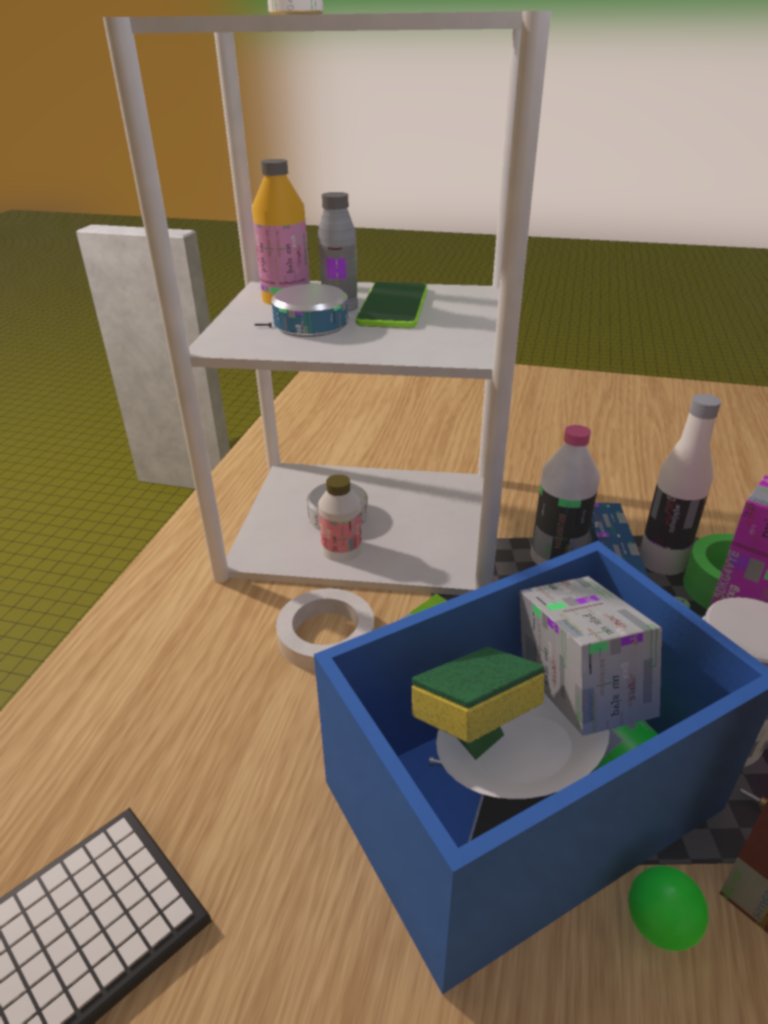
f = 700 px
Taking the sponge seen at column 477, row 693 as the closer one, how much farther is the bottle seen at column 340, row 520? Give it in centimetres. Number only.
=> 34.5
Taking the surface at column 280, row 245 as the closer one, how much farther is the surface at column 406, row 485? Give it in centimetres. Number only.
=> 23.9
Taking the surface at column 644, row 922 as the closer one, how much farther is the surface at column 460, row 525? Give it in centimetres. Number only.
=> 45.1
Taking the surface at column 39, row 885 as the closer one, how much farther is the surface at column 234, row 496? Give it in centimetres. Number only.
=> 49.4
